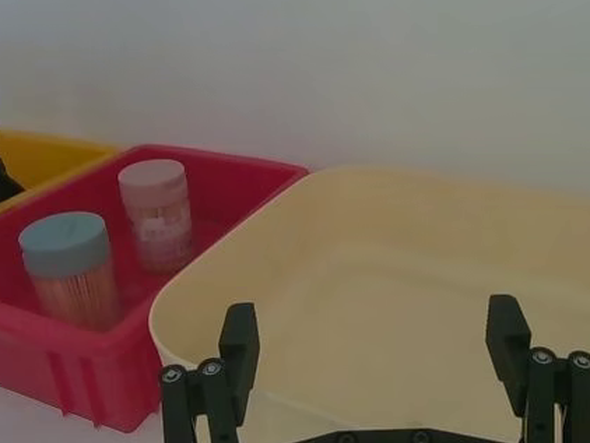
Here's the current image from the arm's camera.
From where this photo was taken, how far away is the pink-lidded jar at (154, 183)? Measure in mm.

Roughly 409 millimetres from the viewpoint.

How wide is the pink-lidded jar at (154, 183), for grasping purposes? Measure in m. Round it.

I'd say 0.04 metres.

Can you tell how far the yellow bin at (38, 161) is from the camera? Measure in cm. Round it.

The depth is 54 centimetres.

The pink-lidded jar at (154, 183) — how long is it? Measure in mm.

That's around 88 millimetres.

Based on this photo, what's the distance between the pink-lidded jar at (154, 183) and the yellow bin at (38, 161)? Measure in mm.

Close to 206 millimetres.

